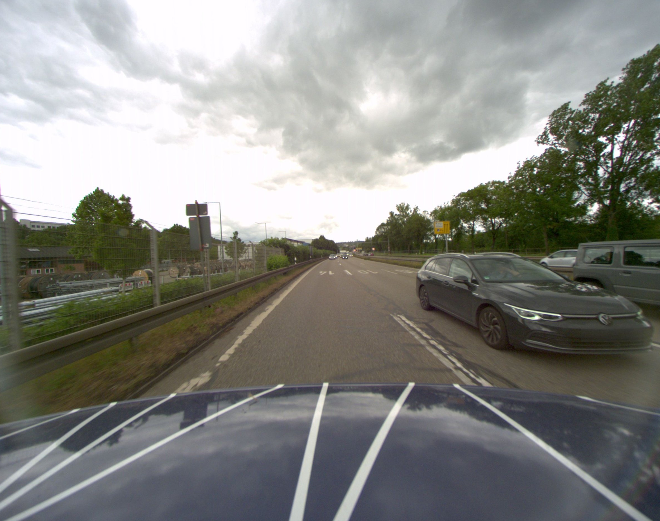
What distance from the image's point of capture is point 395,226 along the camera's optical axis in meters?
78.9

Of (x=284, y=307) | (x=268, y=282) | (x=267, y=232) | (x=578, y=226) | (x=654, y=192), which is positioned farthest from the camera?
(x=267, y=232)

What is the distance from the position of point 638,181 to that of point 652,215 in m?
6.01

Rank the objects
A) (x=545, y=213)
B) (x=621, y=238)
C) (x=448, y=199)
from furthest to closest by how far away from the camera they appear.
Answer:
(x=448, y=199), (x=621, y=238), (x=545, y=213)

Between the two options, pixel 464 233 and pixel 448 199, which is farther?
pixel 448 199

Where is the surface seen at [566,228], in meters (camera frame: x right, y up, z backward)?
(30.31, 4.16, -33.07)

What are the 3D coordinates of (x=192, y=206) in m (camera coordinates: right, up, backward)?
(-3.68, 1.44, -6.71)

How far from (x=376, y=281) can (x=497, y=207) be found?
37.5 meters

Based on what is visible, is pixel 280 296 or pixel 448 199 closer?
pixel 280 296

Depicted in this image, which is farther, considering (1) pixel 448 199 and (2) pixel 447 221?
(1) pixel 448 199

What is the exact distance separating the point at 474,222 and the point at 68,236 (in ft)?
264

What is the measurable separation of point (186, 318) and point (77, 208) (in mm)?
63616

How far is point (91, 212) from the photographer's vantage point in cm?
4643

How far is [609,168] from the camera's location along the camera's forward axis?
26.1 m

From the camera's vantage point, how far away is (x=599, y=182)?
2547 centimetres

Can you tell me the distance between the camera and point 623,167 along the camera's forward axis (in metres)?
24.2

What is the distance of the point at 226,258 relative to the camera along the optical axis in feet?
31.5

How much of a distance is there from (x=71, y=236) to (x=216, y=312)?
61.3 metres

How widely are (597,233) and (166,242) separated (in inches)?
1808

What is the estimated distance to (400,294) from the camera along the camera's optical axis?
32.1 feet

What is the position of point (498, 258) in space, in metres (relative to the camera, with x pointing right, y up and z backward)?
(22.88, 0.29, -35.01)

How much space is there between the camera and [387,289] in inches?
441

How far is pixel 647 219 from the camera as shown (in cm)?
2698
